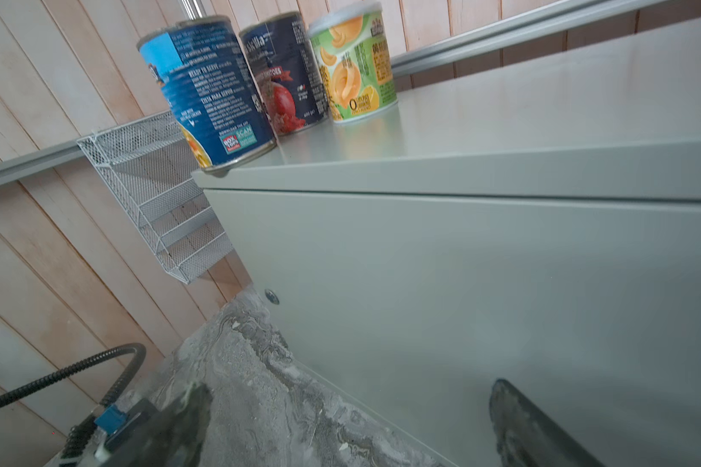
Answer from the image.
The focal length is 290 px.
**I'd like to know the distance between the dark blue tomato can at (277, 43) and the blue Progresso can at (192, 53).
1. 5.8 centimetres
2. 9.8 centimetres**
2.

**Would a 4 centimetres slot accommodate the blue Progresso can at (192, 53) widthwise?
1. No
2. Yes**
1.

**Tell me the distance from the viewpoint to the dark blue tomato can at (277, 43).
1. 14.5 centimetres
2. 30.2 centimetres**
2.

